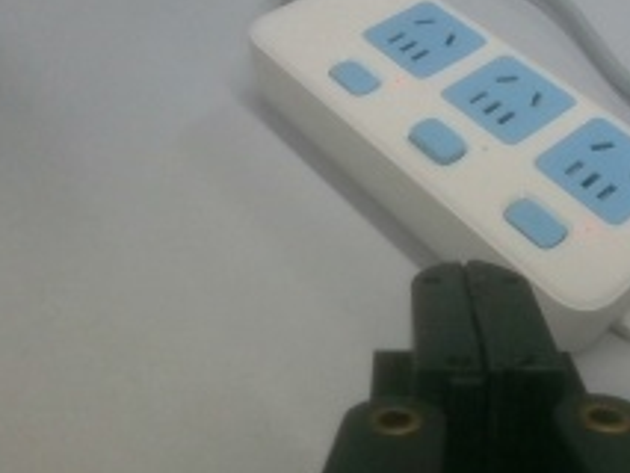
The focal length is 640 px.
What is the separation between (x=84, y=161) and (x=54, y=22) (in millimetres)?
88

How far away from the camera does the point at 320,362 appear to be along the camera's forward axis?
19.2 cm

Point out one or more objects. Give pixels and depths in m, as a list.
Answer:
- small blue buttons (536,223): 0.181 m

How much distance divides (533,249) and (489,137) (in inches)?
1.77

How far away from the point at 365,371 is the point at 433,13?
13.9cm

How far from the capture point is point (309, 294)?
207mm

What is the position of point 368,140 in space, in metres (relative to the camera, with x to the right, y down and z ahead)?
(0.018, -0.031, 0.207)

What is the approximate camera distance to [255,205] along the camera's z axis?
231mm

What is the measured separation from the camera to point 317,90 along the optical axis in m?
0.22

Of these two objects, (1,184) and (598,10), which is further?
(598,10)

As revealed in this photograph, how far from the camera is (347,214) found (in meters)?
0.23

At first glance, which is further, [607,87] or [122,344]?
[607,87]

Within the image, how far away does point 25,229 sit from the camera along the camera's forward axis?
23.3cm

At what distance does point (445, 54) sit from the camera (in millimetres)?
228

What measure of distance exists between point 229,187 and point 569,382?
0.17m

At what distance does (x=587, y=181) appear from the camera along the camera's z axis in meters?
0.19

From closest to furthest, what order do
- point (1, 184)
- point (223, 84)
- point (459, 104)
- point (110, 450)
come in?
1. point (110, 450)
2. point (459, 104)
3. point (1, 184)
4. point (223, 84)

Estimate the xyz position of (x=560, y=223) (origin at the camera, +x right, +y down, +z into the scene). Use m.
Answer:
(0.072, -0.004, 0.180)
